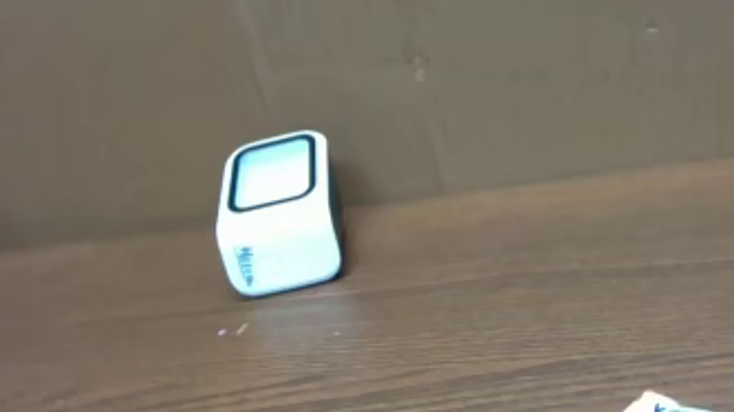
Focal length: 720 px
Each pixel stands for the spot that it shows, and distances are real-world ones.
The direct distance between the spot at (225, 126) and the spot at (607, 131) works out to 0.351 m.
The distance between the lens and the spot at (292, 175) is 0.575 m.
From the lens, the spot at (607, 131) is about 0.586 m away.
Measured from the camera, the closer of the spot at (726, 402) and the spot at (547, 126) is the spot at (726, 402).
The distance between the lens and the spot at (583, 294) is 0.446 m.
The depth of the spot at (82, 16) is 0.689 m.
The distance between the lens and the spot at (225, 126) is 0.695 m.
